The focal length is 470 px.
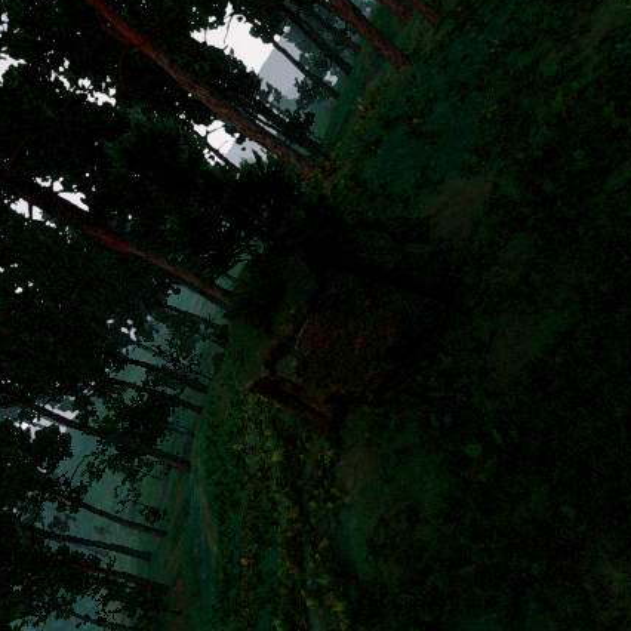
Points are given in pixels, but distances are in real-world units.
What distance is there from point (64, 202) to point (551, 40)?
30.3 metres

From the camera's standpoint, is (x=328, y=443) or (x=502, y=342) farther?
(x=328, y=443)

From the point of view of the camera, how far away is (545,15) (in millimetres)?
15271

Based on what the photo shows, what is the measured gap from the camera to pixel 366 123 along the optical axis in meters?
20.6

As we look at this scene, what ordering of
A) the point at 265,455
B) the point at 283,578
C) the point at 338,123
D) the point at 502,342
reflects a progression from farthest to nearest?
the point at 338,123, the point at 265,455, the point at 283,578, the point at 502,342

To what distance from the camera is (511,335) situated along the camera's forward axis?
25.3ft

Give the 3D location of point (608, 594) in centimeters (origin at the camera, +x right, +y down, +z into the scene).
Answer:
(281, 267, 428)

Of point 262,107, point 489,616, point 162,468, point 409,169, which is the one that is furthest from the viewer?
point 162,468

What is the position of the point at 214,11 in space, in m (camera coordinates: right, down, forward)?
(-11.93, -36.91, 58.74)

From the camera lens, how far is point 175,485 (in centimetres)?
6598

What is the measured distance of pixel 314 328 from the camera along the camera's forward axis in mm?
8268

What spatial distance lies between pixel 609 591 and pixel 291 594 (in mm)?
8511

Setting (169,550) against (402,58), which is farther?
(169,550)

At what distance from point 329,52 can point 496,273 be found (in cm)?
6121

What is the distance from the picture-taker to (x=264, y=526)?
24.0 metres

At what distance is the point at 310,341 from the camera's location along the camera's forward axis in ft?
27.3

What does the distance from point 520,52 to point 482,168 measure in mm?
6406

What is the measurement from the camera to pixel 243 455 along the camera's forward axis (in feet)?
105

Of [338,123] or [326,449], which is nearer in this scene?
[326,449]

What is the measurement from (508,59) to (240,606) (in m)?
28.7

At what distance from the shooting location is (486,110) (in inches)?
612

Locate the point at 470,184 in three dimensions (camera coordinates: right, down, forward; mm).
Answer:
(4134, -3487, 12138)

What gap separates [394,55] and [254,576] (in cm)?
2866
